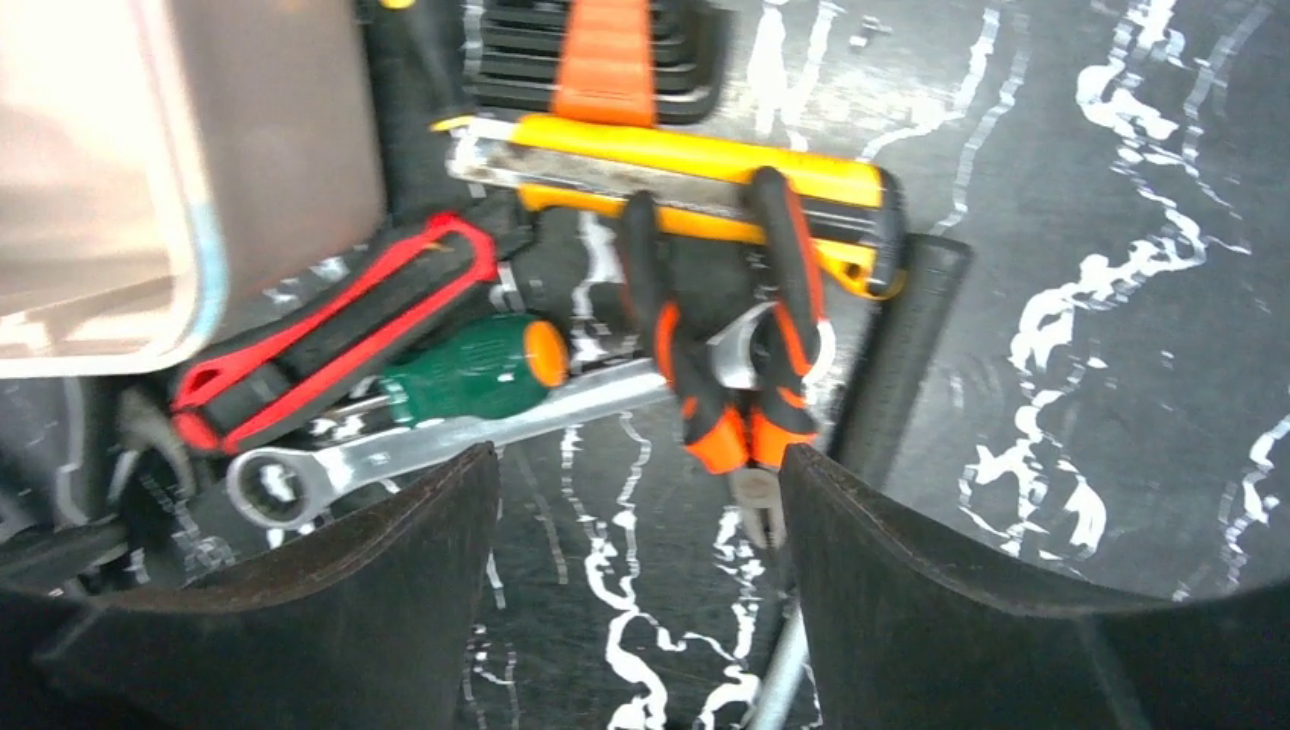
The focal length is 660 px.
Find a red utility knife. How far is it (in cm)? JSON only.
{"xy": [271, 376], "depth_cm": 22.9}
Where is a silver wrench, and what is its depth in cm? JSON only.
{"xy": [283, 482], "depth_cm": 26.4}
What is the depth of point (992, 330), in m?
0.222
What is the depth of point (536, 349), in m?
0.209
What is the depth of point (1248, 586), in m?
0.241
